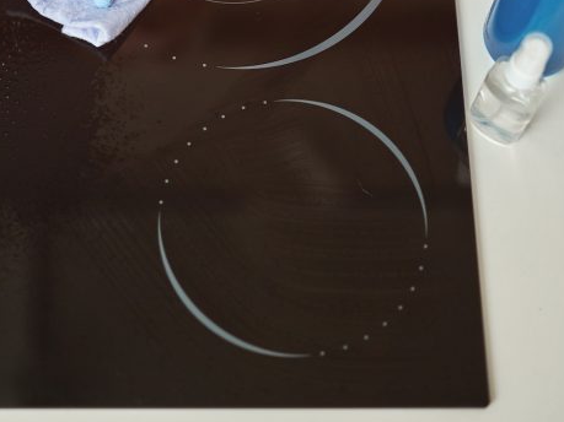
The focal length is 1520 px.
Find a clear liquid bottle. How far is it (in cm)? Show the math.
Location: (511, 91)
Opposite edges: (488, 138), (542, 34)
Apparent size = √((542 − 488)² + (138 − 34)²) = 117 px
True size ≈ 7.3 cm
Distance = focal length × true size / apparent size = 1520 × 7.3 / 117 = 94.8 cm
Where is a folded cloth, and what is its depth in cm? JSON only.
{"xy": [129, 0], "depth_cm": 101.0}
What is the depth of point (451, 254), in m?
0.961
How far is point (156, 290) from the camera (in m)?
0.951
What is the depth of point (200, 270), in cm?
95.4
